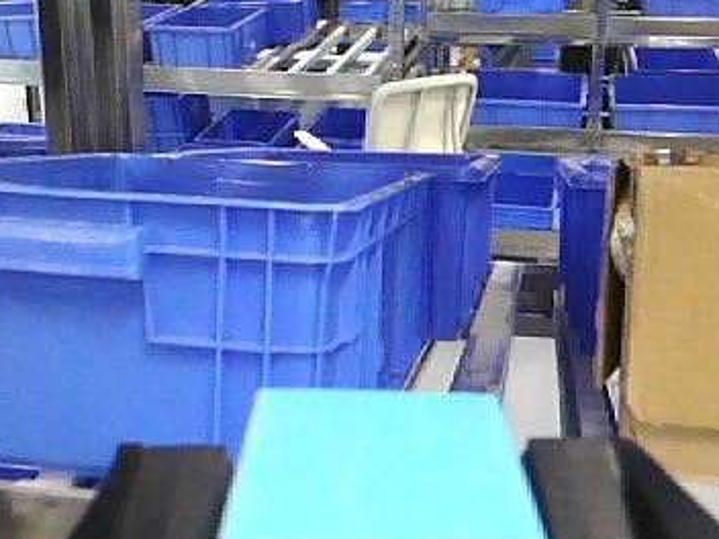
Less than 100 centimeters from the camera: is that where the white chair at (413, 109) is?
Nope
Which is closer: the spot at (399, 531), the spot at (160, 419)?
The spot at (399, 531)
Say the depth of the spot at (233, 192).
Around 92.7 centimeters
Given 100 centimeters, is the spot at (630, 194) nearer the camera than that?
Yep
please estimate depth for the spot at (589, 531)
Around 9.7 centimeters
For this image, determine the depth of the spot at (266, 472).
Around 10.3 centimeters
